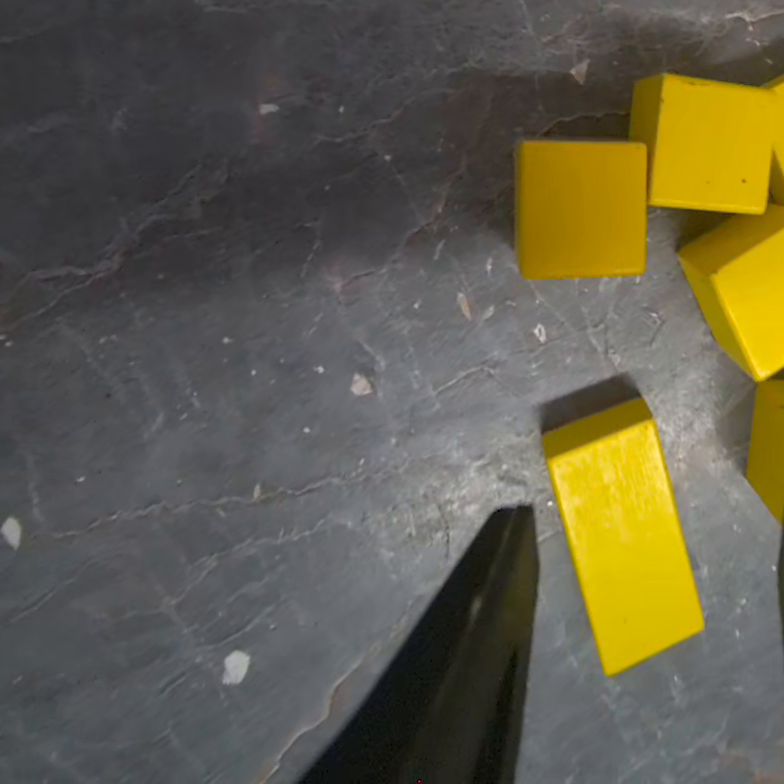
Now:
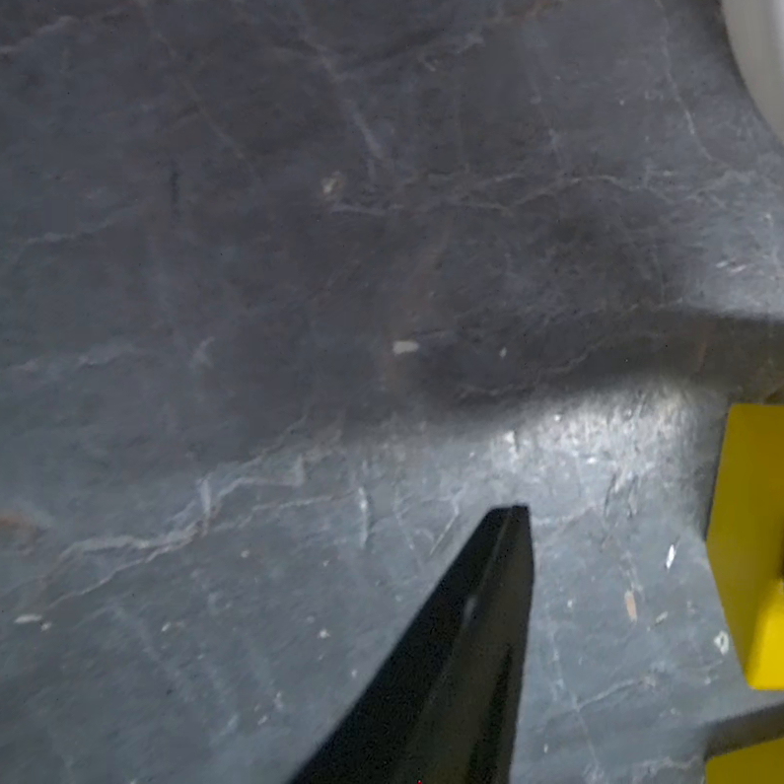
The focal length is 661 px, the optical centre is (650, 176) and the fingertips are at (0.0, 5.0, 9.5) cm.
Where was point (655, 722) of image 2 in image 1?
[497, 404]
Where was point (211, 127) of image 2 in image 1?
out of view
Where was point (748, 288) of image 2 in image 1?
[514, 53]
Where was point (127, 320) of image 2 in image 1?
[62, 98]
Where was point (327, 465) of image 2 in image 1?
[218, 202]
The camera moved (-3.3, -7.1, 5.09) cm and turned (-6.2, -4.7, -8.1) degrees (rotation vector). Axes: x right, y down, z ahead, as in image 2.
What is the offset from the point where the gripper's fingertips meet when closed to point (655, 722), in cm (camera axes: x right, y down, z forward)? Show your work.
In image 1: (497, 404)
Lens distortion: small
With the camera's turn undone = (497, 404) rotated by (6.2, 4.7, 8.1) degrees = (532, 305)
Parallax in y = 305 − 722 = -417 px
Pixels from centre = 305 − 176 = 129 px
Depth = (focal length × move down − pixels from centre × move ahead) / parallax = (661 × (-7.1) − 129 × 5.09) / (-417) = (-4693.1 − 656.61) / (-417) = -5349.71 / (-417) = 12.8 cm
Right of the camera ≈ 0.1 cm
Down from the camera ≈ 9.9 cm
From the fingertips = (right, down, depth) − fingertips = (0.1, 9.9, 12.8) − (0.0, 5.0, 9.5) = (0.1, 4.9, 3.3) cm
Between the fingers? no
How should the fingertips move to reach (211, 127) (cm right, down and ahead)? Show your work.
In image 1: out of view, so can't triangulate
Depth by eye ≈ 10.0 cm
Right of the camera = (x − centre x) × depth / focal length = (211 − 650) × 10.0 / 661 = -6.6 cm
Down from the camera = (y − centre y) × depth / focal length = (127 − 176) × 10.0 / 661 = -0.7 cm
From the fingertips = (right, down, depth) − fingertips = (-6.6, -0.7, 10.0) − (0.0, 5.0, 9.5) = (-6.6, -5.7, 0.5) cm
Between the fingers? no
